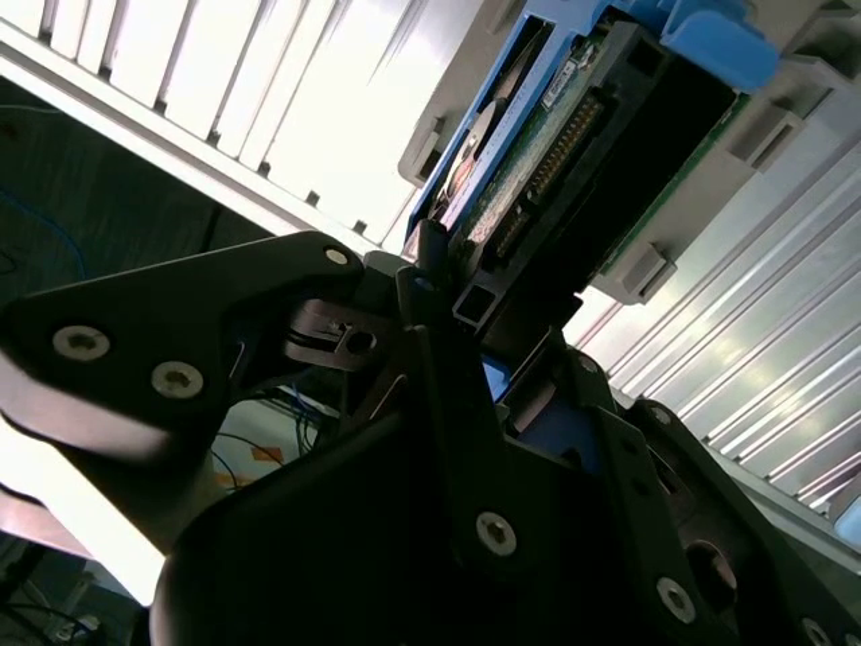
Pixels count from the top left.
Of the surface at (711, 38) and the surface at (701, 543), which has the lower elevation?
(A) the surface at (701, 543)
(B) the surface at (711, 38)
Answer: B
